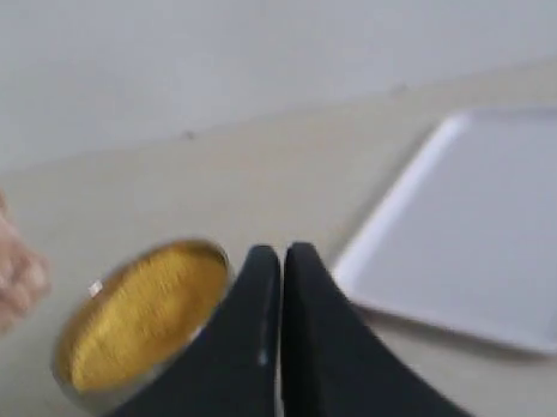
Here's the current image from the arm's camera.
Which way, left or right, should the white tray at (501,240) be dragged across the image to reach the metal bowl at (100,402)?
left
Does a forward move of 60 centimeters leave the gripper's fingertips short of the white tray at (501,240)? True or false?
false
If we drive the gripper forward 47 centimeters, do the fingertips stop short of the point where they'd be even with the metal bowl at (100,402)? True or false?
false
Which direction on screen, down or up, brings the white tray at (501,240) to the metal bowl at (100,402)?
down
